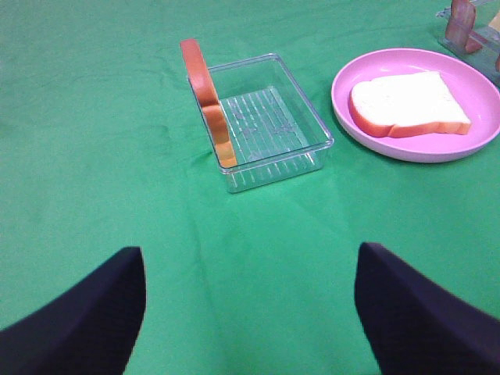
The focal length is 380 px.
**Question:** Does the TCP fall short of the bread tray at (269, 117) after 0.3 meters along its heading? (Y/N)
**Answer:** Y

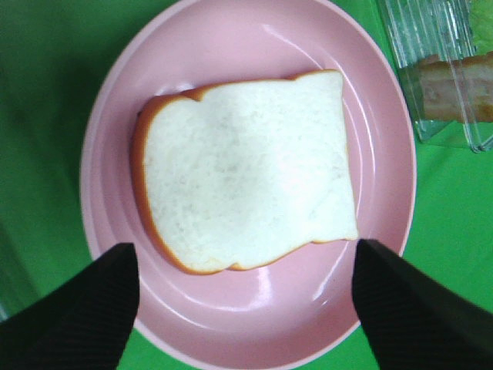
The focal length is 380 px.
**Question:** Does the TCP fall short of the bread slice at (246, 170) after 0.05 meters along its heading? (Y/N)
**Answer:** Y

